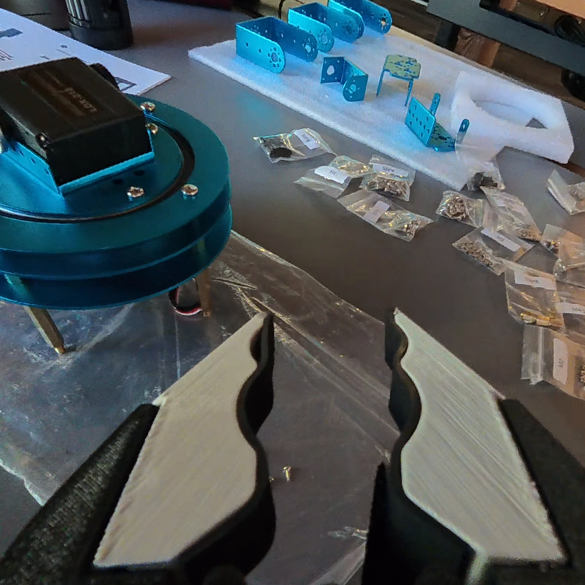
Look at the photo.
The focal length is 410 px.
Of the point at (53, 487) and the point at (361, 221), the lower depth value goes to the point at (53, 487).
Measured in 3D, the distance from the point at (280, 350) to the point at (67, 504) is 154mm.
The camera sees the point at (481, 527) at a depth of 58mm.
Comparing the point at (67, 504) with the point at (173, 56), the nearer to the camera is the point at (67, 504).
